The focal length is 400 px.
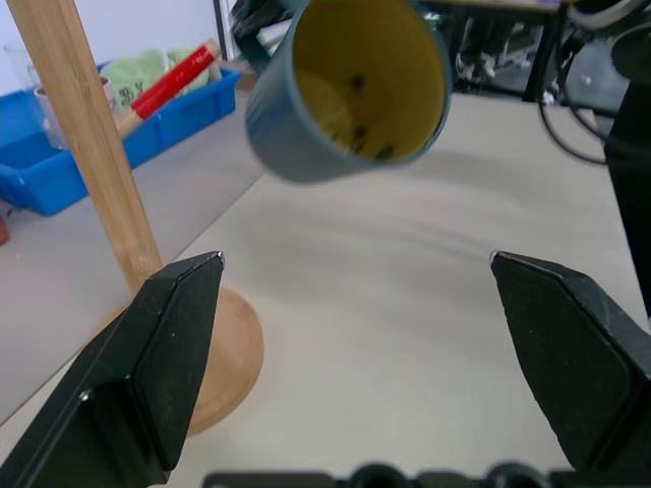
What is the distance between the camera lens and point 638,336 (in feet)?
0.211

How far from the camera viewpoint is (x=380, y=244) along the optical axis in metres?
0.380

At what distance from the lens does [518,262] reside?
0.089 meters

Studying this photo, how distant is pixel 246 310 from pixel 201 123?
1.293ft

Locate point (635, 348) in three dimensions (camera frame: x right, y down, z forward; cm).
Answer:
(4.8, 1.6, 6.2)

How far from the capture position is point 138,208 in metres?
0.204

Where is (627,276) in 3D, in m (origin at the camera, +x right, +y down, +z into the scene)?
(0.267, 0.027, 0.349)

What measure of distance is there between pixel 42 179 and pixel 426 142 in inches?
15.89

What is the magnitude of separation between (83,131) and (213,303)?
12.3 centimetres

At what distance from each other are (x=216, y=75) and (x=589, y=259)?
21.34 inches

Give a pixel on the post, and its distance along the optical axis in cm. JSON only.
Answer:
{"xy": [86, 137], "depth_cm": 17.1}

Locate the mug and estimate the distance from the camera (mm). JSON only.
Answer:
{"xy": [341, 85], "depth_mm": 200}

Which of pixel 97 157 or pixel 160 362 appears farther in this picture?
pixel 97 157

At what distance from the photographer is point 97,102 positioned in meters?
0.169

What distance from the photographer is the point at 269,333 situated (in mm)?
305

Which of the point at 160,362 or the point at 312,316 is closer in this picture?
the point at 160,362

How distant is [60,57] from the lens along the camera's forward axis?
6.00 inches

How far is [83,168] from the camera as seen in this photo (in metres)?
0.179

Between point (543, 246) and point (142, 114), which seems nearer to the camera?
point (142, 114)
